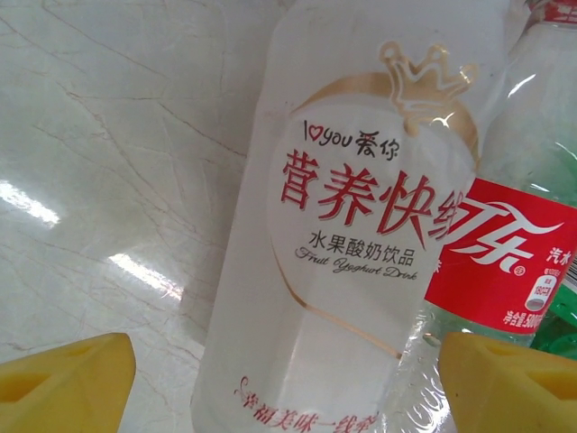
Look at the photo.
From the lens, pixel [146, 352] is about 14.5 centimetres away.
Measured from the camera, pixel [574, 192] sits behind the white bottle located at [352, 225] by 3.6 centimetres.
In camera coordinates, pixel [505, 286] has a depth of 11.3 centimetres.
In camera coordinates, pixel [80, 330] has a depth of 13.3 centimetres.
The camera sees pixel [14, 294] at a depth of 12.2 centimetres.
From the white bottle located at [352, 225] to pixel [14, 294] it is 11.9 centimetres.
